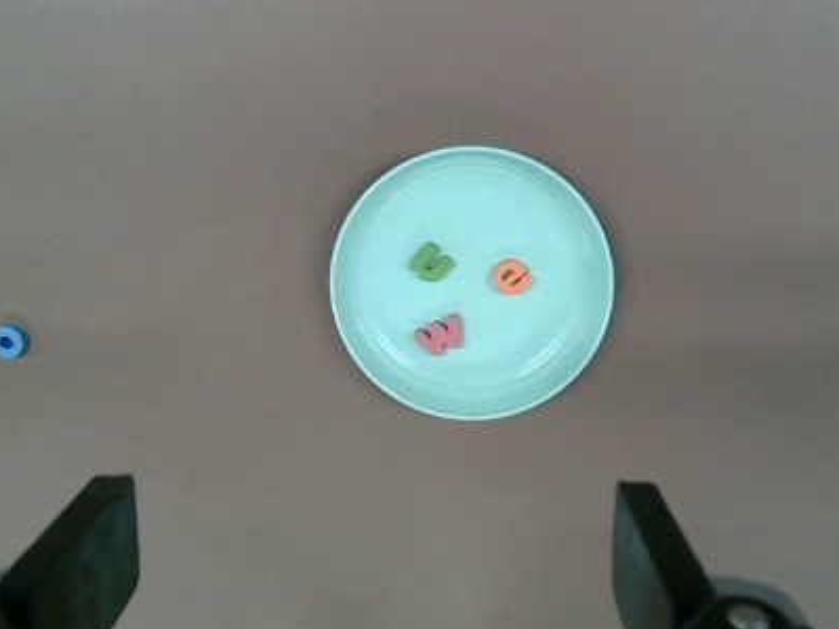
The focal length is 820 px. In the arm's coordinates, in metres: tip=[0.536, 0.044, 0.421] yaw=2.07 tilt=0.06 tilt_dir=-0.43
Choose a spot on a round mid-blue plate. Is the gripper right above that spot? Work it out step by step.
Round mid-blue plate: pixel (484, 205)
Spot straight below the gripper: (444, 197)
Error right in the image ≈ 0.028 m
Error up in the image ≈ -0.005 m
Image right, in the arm's axes = (cos(yaw), sin(yaw)) = (cos(2.07), sin(2.07)) = (-0.479, 0.878)
Image up, in the arm's axes = (-sin(yaw), cos(yaw)) = (-0.878, -0.479)
Move = error right · image right + error up · image up = 0.028 · (-0.479, 0.878) + (-0.005) · (-0.878, -0.479) = (-0.009, 0.027) m
Goal = tip + move = (0.536, 0.044) + (-0.009, 0.027) = (0.527, 0.071) m
Length of the move = √((-0.009)² + 0.027²) = 0.028 m
Lined up (within 0.02 m)? 0.028 ≥ 0.02, so no
